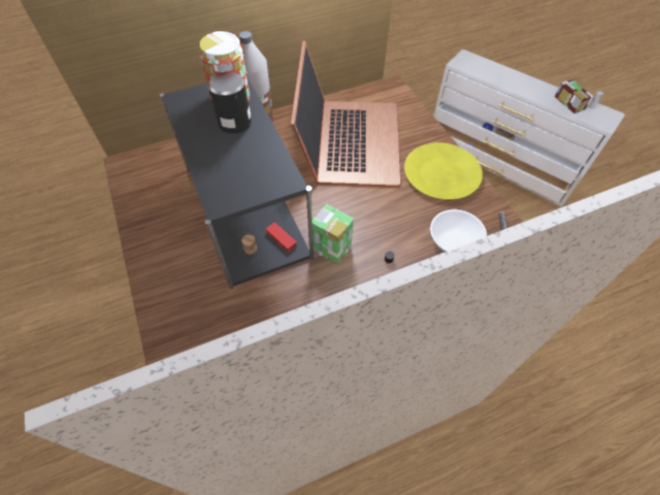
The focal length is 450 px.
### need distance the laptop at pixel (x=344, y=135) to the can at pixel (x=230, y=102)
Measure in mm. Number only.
497

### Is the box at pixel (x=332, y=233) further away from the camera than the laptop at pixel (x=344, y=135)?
No.

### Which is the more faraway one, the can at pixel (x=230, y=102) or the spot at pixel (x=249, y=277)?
spot at pixel (x=249, y=277)

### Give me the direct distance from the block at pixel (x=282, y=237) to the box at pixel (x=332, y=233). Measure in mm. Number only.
159

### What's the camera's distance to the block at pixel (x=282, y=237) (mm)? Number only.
1110

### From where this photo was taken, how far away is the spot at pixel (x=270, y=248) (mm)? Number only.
1114

